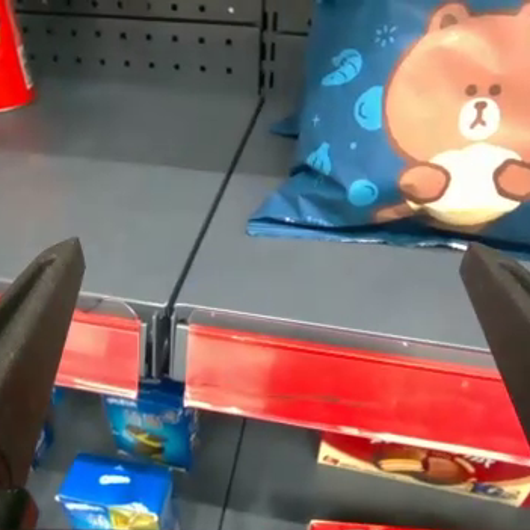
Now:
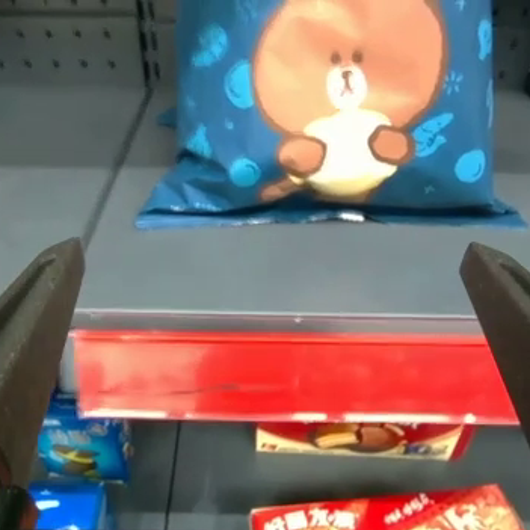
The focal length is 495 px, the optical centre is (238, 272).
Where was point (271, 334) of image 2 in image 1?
[373, 354]
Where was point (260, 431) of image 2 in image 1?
[324, 442]
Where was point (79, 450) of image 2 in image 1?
[150, 434]
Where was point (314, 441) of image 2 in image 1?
[378, 462]
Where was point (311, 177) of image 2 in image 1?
[429, 204]
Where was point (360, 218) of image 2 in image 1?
[471, 248]
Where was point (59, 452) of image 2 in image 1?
[131, 432]
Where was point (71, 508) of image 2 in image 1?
[141, 486]
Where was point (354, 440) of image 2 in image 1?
[419, 468]
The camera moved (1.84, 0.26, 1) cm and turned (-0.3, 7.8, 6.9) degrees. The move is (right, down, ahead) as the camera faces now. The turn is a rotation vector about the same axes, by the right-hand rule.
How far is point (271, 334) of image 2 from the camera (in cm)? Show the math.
Same point in image 1: (373, 354)
Lens distortion: small
Corrected for the turn = (373, 354) rotated by (0.3, -7.8, -6.9) degrees = (311, 337)
Disparity in x = 311 - 271 = 40 px
Pixels from centre = 311 - 238 = 73 px
Depth = (focal length * move right - pixels from centre * move ahead) / disparity = (495 * 1.84 - 73 * 1) / 40 = (910.8 - 73) / 40 = 837.8 / 40 = 20.9 cm
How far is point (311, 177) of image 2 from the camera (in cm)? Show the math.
Same point in image 1: (429, 204)
Lens distortion: small
Corrected for the turn = (429, 204) rotated by (0.3, -7.8, -6.9) degrees = (346, 187)
Disparity in x = 346 - 311 = 35 px
Pixels from centre = 346 - 238 = 108 px
Depth = (focal length * move right - pixels from centre * move ahead) / disparity = (495 * 1.84 - 108 * 1) / 35 = (910.8 - 108) / 35 = 802.8 / 35 = 22.9 cm
